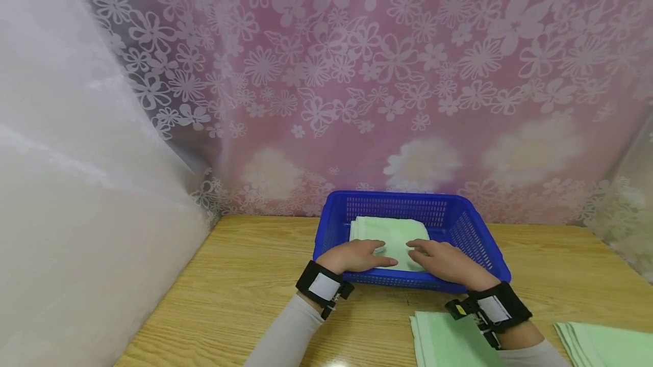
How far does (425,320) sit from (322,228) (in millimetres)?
270

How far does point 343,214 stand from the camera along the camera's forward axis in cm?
68.1

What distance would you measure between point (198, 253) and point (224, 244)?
66 mm

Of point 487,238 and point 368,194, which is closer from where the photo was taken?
point 487,238

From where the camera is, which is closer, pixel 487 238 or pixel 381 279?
pixel 381 279

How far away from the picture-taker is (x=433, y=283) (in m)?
0.425

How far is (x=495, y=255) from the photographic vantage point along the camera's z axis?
455 mm

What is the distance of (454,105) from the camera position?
0.487 metres

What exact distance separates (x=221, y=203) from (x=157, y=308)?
313 mm

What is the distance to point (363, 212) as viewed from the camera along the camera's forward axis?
663 millimetres

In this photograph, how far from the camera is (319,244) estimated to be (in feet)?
1.688

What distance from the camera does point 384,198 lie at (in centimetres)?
63.5

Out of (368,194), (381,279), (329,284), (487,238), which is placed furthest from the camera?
(368,194)

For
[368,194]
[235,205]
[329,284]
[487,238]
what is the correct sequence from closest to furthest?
1. [329,284]
2. [487,238]
3. [368,194]
4. [235,205]

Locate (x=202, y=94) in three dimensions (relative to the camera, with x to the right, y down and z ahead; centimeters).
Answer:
(-24.2, -20.2, 49.8)

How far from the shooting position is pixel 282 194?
2.281 ft

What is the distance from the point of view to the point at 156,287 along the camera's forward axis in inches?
19.59

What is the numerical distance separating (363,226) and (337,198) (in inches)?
4.04

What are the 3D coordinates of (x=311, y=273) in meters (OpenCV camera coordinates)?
(-0.017, 0.159, 0.392)

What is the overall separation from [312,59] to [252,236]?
506 mm

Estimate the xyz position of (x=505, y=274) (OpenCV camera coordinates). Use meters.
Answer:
(0.314, 0.172, 0.419)

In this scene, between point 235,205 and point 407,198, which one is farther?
point 235,205

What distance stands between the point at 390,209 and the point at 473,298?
30.9cm
